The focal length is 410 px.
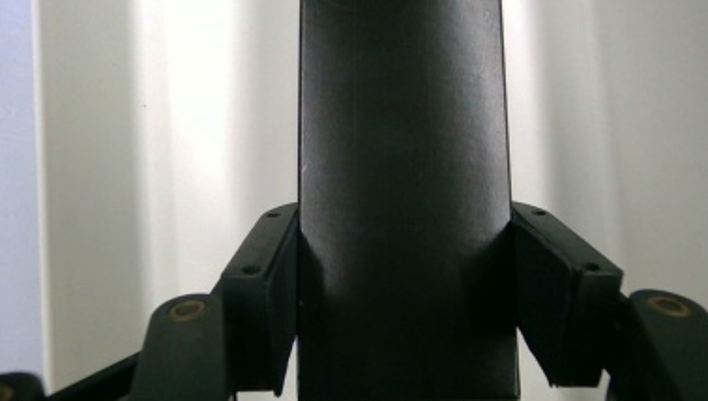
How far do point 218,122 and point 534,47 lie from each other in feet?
0.422

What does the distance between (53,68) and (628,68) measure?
209 mm

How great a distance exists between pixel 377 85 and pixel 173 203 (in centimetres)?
10.3

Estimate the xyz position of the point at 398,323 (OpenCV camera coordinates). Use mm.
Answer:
(8, 23, 77)

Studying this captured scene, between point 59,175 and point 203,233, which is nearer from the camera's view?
point 59,175

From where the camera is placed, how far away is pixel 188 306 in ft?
0.216

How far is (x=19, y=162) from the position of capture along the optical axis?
15.0 centimetres

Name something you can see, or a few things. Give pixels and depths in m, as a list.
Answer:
- box (403, 167): 0.079 m

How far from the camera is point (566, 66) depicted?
0.162 m

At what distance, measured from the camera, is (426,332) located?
0.076 meters

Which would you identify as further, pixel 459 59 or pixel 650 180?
pixel 650 180

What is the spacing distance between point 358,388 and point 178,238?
10.2cm

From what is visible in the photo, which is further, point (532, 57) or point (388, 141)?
point (532, 57)

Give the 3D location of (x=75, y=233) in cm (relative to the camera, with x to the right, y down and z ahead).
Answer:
(-8.9, 1.1, 13.3)

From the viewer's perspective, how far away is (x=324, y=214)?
82 mm

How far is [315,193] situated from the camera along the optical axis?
83mm

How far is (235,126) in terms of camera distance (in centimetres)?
15.4

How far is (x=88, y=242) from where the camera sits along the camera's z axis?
0.137 m
